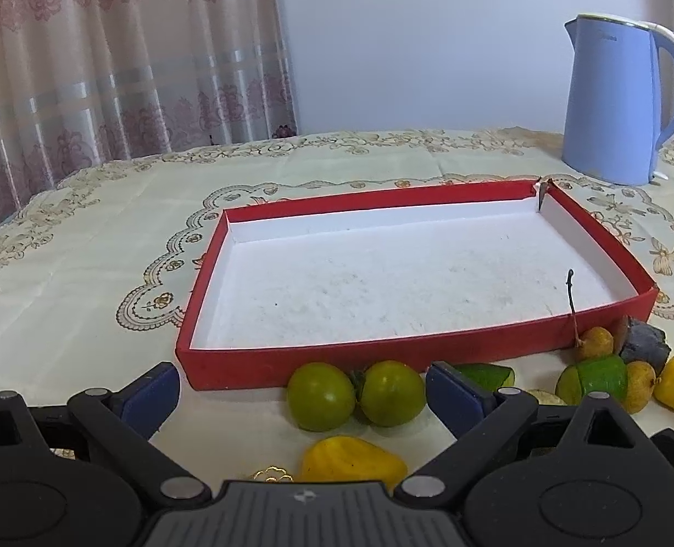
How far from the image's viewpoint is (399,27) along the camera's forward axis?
3.588ft

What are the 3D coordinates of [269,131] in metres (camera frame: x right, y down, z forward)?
(-0.232, -0.497, 1.370)

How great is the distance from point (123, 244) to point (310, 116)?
1.104 metres

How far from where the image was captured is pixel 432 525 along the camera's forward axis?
0.052 metres

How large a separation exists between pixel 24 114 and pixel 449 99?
117.4 cm

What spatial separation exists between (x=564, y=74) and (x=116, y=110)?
127.2 centimetres

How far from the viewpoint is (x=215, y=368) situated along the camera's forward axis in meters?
0.216

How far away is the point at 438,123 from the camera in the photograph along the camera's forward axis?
4.014 feet

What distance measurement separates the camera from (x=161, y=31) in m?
0.857

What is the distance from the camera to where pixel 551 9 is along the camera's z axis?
0.909 meters

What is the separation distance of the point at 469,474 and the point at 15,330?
372mm

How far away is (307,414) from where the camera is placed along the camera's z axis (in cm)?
19.0

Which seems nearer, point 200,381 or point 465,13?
point 200,381

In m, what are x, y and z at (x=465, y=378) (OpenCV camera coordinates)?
(0.039, 0.031, 0.117)

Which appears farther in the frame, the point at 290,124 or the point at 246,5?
the point at 290,124

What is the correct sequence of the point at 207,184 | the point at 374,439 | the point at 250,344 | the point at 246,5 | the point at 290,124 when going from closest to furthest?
the point at 374,439 → the point at 250,344 → the point at 207,184 → the point at 246,5 → the point at 290,124

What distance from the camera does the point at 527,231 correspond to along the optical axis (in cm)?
35.1

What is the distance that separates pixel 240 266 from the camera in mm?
338

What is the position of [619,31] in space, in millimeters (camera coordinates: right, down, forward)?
(370, -304, 363)

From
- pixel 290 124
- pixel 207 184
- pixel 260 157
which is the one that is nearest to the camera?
pixel 207 184

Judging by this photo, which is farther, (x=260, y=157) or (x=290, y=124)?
(x=290, y=124)

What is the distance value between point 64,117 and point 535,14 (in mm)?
1303

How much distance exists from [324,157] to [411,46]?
80.3 centimetres
